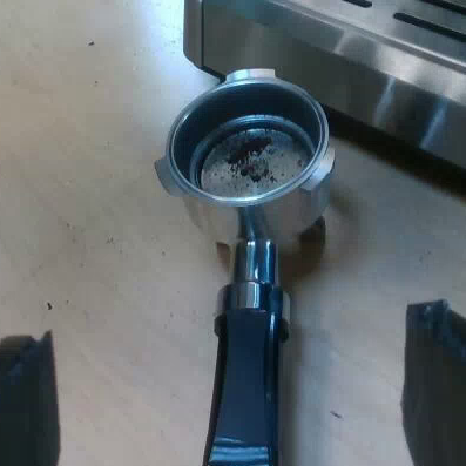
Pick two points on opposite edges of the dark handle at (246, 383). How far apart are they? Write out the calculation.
Actual span ≈ 2.0 cm
Opposite edges: (215, 382), (277, 385)
Span in the image = √((277 − 215)² + (385 − 382)²) = 62 px
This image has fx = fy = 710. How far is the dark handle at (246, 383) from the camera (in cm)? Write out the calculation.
Distance = focal length × actual span / span in the image = 710 × 2.0 / 62 = 22.9 cm
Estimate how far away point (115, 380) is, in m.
0.277
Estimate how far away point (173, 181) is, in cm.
25.4
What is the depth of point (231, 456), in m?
0.218
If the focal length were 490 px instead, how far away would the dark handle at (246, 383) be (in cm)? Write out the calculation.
Distance = focal length × actual span / span in the image = 490 × 2.0 / 62 = 15.8 cm
